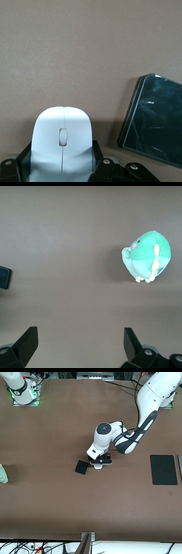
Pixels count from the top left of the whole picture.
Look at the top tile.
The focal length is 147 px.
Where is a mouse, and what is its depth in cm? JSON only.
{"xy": [62, 146], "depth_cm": 13.7}
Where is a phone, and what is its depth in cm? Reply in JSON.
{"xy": [158, 140], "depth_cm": 15.0}
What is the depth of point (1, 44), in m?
0.16
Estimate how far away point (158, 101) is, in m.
0.15
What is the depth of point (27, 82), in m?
0.16
